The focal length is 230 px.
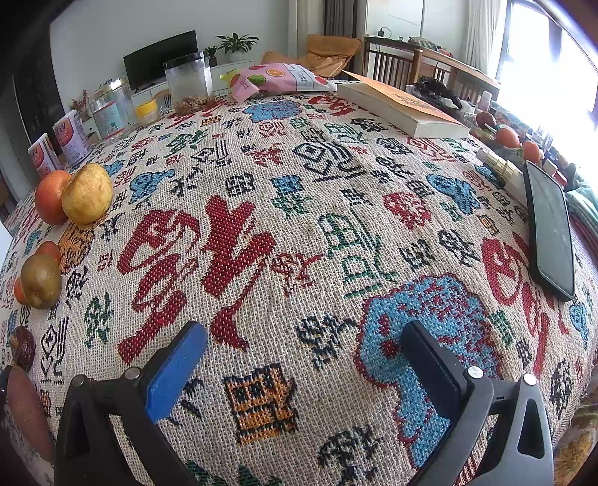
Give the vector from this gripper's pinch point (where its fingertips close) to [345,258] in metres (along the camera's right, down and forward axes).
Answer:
(0.024, -0.035, 0.007)

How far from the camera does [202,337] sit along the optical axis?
0.102 meters

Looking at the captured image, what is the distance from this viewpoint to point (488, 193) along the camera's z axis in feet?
0.610

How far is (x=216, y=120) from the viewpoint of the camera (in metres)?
0.281

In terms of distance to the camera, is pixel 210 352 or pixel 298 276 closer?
pixel 210 352

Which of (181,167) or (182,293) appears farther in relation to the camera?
(181,167)

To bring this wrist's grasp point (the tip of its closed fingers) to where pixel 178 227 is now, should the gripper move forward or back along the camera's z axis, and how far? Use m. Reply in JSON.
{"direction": "forward", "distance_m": 0.025}

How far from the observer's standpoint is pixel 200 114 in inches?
12.16

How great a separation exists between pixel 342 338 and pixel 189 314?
0.276 feet

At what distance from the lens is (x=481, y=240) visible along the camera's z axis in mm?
146

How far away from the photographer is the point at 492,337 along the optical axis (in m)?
0.100

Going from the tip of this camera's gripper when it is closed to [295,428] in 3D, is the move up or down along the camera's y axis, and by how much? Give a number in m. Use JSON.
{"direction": "down", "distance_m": 0.041}

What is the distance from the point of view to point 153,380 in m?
0.059

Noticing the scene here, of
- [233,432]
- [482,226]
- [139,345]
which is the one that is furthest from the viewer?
[482,226]

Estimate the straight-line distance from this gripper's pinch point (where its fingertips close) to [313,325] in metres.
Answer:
0.017

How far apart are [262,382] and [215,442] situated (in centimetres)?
4.1

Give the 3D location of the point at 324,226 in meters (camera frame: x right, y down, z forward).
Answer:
(0.015, -0.020, 0.152)

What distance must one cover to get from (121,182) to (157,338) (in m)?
0.215

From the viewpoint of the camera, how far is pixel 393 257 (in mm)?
138

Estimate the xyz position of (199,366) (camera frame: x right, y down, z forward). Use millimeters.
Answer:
(-52, 56, 99)

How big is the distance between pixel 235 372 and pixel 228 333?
0.021 metres

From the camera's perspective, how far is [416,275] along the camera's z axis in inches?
5.09

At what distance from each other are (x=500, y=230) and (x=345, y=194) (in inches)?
6.02

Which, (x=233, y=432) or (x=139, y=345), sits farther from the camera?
(x=139, y=345)

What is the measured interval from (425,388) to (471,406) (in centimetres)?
3.4

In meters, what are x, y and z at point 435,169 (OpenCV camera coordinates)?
(0.140, -0.093, 0.201)

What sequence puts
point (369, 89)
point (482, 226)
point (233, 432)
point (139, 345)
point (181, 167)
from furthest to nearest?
point (369, 89), point (181, 167), point (482, 226), point (139, 345), point (233, 432)
